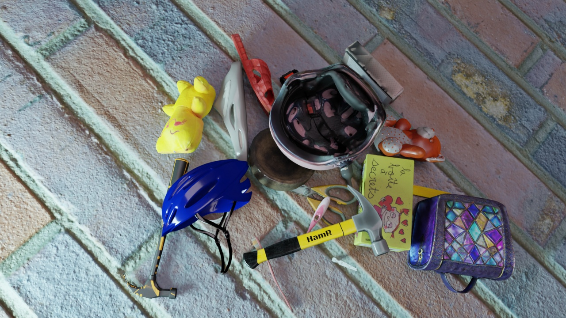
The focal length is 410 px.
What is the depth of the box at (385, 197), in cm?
98.6
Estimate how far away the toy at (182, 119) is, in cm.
97.0
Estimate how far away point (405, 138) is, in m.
0.982
